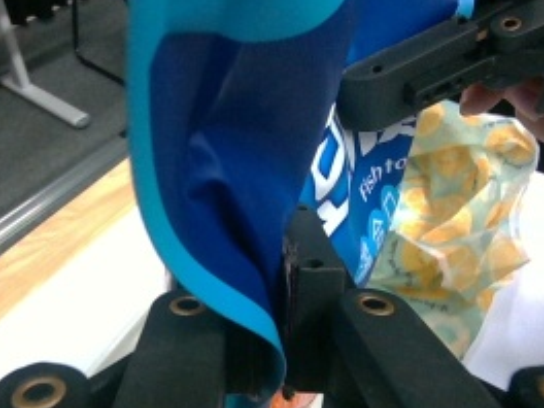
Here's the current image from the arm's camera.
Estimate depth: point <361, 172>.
It's 16 centimetres away.

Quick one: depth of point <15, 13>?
Roughly 206 centimetres from the viewpoint.

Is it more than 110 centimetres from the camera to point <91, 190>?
no

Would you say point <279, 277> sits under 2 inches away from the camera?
no

